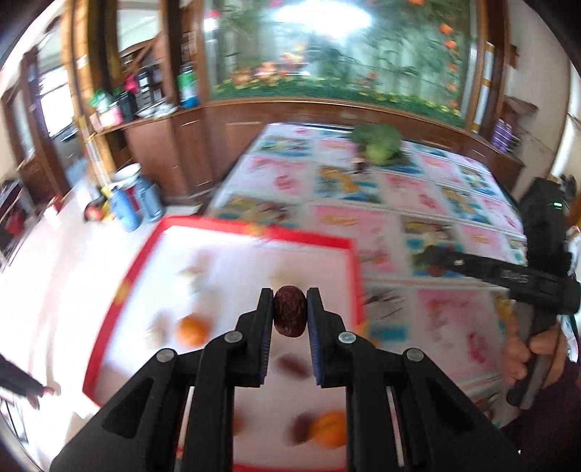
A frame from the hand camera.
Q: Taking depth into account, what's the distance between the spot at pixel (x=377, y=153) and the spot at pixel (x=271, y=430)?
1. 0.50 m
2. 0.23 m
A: 1
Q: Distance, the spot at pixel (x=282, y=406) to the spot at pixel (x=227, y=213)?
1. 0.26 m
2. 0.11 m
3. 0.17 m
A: 1
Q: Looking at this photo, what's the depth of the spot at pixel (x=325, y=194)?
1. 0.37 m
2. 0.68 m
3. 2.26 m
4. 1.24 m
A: 1
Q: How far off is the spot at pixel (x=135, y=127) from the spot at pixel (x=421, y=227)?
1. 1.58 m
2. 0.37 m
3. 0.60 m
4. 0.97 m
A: 1
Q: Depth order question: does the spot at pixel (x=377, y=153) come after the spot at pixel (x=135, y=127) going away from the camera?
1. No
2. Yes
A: 1
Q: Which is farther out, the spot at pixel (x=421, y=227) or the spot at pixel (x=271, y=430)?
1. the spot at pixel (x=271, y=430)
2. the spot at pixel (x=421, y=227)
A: 2
